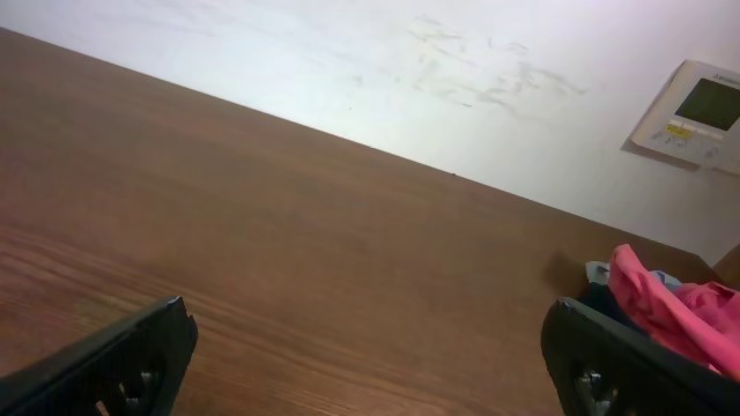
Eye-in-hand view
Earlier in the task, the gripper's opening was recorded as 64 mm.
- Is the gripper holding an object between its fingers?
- No, there is nothing held between the gripper's fingers.
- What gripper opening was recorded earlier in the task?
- 64 mm
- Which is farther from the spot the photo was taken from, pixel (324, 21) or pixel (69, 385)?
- pixel (324, 21)
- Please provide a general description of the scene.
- The view shows a broad brown surface with a wood-like grain meeting a white wall that bears some grey scuff marks. A pale control unit with a dark screen is mounted on the wall at the upper right, and pink fabric lies at the right side. Two dark gripper fingers extend into the lower corners of the view.
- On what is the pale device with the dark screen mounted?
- On the white wall
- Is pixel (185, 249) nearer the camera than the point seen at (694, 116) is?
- yes
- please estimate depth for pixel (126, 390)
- 0.072 m
